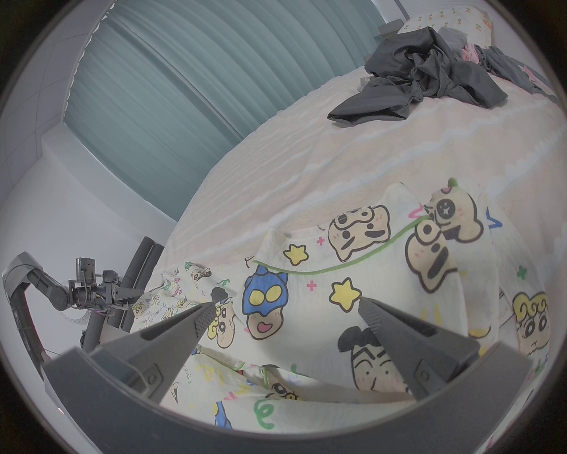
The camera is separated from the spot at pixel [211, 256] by 255 millimeters.
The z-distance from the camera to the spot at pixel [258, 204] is 257 millimeters.
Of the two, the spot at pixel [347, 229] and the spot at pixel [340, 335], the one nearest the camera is the spot at pixel [340, 335].
